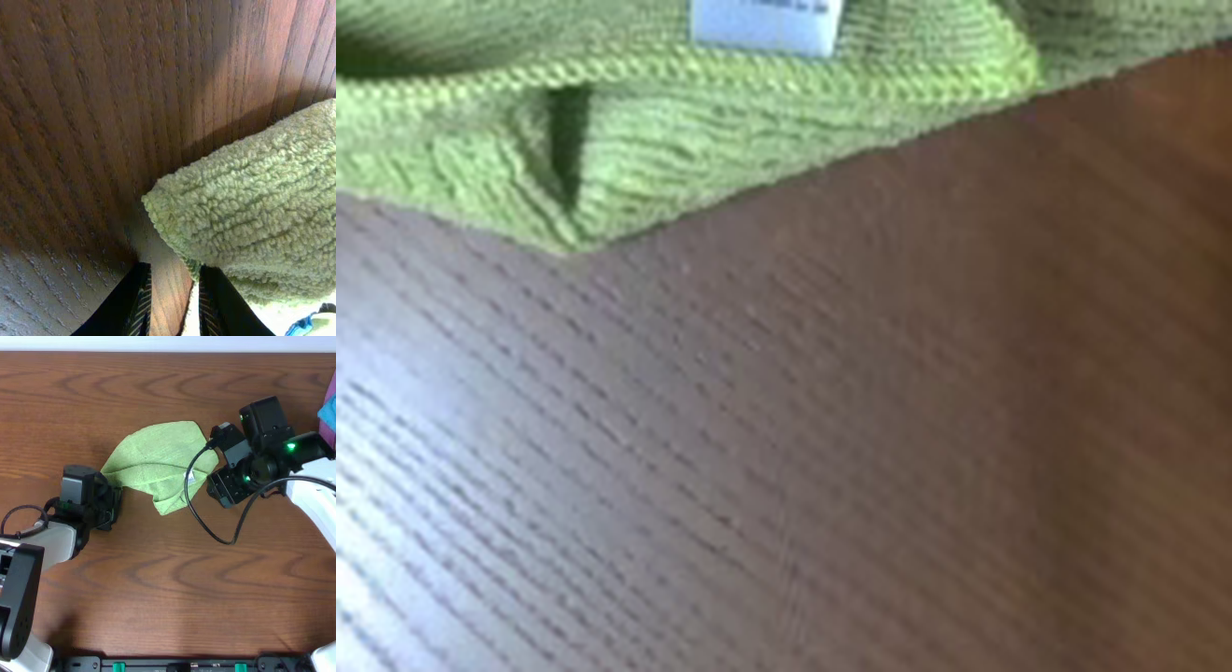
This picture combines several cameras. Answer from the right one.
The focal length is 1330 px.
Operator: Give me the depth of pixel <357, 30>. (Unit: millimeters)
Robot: It's 211 mm away.
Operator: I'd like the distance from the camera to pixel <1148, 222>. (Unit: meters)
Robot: I'd estimate 0.214 m.
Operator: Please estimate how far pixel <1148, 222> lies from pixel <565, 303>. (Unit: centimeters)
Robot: 9.8 cm
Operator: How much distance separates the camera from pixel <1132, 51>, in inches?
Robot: Approximately 8.3 in.
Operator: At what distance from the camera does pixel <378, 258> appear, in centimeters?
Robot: Around 23.3 cm.
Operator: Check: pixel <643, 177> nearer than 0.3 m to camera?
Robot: yep
